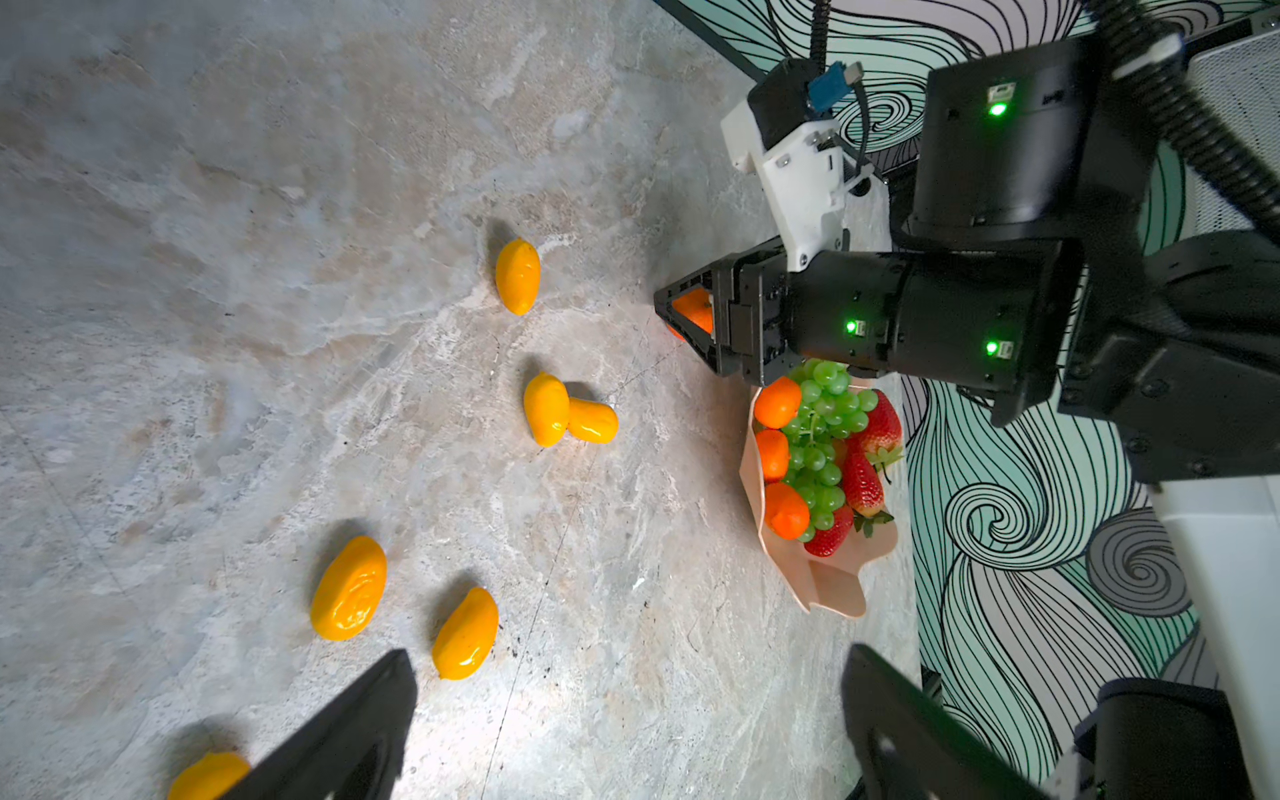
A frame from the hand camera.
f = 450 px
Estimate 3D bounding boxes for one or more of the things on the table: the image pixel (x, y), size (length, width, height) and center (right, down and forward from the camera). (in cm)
yellow mango: [349, 593]; [3.8, 2.2, 2.1]; [-12.6, 7.5, 19.0] cm
yellow mango: [518, 269]; [3.5, 1.8, 2.4]; [-7.1, -6.2, 24.9] cm
yellow mango: [546, 400]; [3.5, 2.0, 2.3]; [-5.6, 0.6, 25.7] cm

